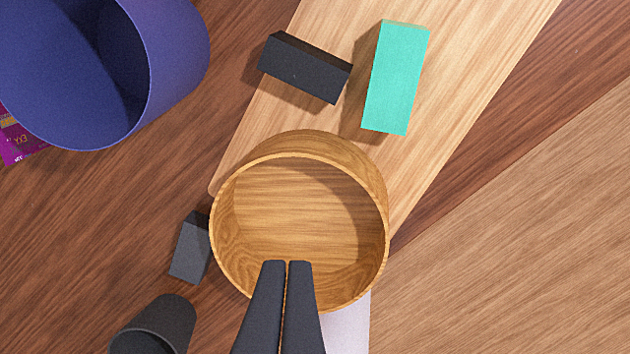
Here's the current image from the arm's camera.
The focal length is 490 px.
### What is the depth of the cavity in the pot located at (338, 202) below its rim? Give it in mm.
73

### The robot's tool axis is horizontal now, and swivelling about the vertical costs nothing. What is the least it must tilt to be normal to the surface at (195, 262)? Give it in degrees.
90

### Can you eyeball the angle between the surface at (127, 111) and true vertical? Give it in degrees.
3

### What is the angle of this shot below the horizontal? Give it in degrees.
68

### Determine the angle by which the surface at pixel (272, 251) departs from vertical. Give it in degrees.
90

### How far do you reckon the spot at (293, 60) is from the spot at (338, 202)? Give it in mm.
168

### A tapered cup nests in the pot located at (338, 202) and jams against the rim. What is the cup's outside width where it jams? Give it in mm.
169

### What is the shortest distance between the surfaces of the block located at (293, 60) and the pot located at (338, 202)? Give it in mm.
42

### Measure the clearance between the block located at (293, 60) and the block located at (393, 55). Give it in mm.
18

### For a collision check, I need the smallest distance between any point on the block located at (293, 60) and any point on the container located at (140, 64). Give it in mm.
58

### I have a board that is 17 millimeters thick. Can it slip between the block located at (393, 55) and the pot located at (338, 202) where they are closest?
Yes.

